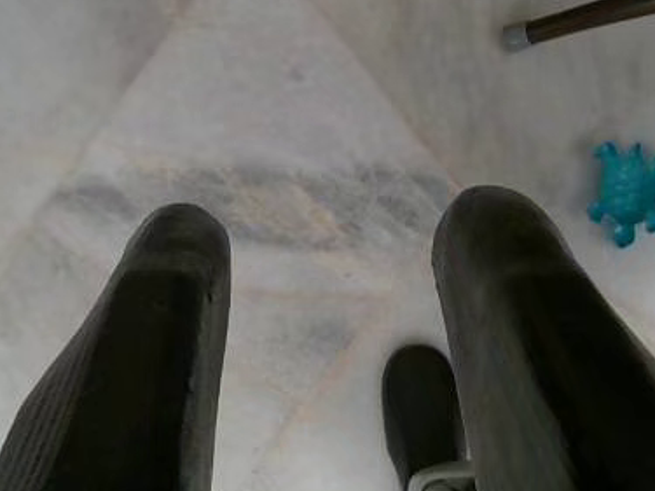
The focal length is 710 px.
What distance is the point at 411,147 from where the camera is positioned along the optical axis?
665 millimetres

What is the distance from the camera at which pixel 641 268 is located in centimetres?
65.1

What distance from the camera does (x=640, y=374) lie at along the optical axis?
67 mm

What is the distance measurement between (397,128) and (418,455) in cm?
28.6

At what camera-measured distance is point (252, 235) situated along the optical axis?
670 mm

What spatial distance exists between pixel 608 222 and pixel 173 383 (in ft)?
2.094

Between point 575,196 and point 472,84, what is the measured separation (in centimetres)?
13.6

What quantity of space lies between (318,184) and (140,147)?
0.175 m

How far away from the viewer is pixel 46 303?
681mm

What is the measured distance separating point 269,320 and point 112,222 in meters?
0.177

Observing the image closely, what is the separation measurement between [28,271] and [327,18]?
37.6 centimetres

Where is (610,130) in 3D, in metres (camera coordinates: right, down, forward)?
(0.253, -0.104, 0.656)

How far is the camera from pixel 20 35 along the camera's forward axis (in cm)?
68.8

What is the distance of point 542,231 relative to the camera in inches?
3.52

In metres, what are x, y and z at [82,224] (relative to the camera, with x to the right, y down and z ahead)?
(-0.236, -0.020, 0.680)

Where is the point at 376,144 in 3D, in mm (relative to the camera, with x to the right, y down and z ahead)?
(44, -94, 667)

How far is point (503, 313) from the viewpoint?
3.02 inches

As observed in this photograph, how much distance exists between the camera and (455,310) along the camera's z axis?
0.096 m
